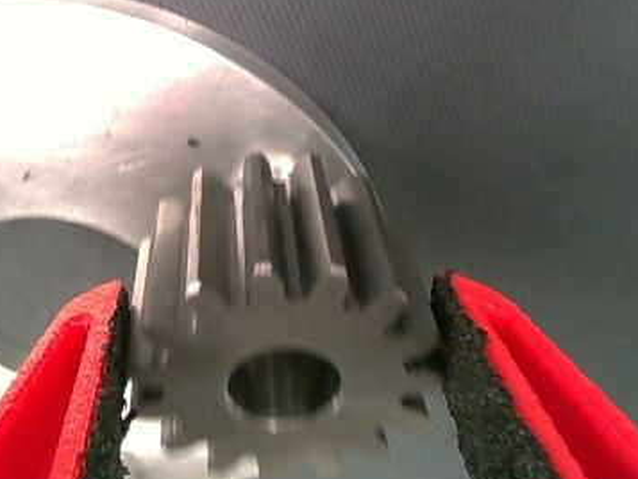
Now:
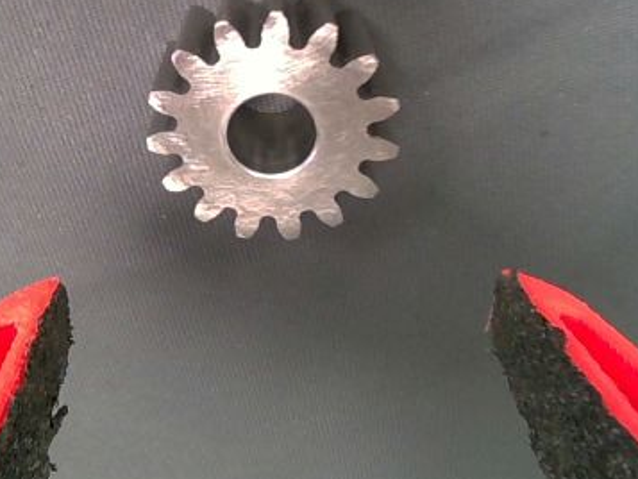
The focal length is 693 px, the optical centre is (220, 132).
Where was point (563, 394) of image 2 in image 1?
on the gripper
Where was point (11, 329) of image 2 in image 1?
on the gripper
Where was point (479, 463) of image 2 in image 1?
out of view
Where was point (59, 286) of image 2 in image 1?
on the gripper
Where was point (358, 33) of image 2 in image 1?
on the gripper
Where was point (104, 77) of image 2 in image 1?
out of view
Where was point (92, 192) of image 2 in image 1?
out of view
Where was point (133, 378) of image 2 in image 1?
out of view
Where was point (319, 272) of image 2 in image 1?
out of view
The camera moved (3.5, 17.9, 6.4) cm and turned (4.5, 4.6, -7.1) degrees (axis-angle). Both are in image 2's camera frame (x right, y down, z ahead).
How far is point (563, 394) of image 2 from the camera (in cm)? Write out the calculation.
Match in image 1: it moves with the camera, so can't triangulate
Depth ≈ 7.9 cm
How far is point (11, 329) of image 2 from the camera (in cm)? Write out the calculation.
Match in image 1: it moves with the camera, so can't triangulate
Depth ≈ 8.5 cm
